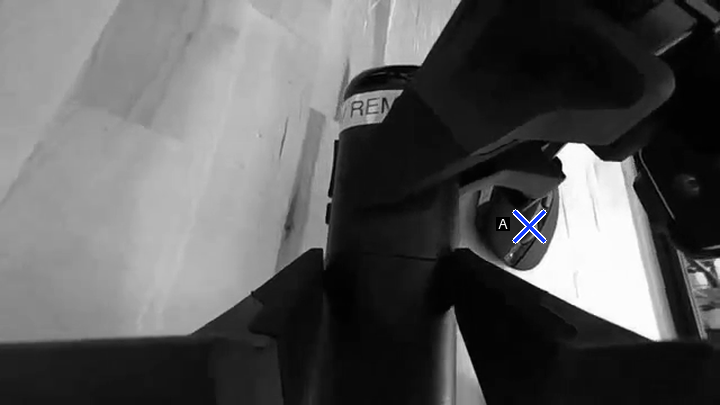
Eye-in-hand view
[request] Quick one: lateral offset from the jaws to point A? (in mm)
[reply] right by 97 mm
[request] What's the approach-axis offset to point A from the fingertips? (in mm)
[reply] 116 mm
